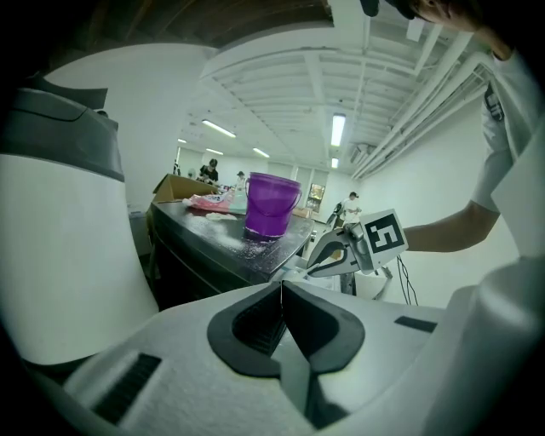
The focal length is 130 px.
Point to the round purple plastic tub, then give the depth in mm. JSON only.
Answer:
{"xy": [271, 205], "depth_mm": 337}

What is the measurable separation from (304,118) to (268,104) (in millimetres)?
806

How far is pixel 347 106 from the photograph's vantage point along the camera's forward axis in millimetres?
1504

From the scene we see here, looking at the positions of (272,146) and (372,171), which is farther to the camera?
(272,146)

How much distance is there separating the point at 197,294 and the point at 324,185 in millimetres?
4794

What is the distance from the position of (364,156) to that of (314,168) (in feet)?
5.966

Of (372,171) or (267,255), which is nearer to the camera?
(267,255)

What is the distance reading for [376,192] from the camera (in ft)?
9.059

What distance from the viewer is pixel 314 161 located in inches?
166.11

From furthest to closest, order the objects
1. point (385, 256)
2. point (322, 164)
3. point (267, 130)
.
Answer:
point (322, 164), point (267, 130), point (385, 256)

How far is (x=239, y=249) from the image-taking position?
253 mm

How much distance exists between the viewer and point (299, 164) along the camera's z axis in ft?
14.683

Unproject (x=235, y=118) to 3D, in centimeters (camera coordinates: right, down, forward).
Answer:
(-106.8, -260.2, 281.4)

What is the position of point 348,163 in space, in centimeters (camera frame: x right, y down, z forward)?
(254.4, -189.1, 398.9)

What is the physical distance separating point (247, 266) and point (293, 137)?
13.450ft

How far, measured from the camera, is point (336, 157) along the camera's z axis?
3726 mm

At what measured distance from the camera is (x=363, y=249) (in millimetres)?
198

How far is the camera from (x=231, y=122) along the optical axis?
3036mm
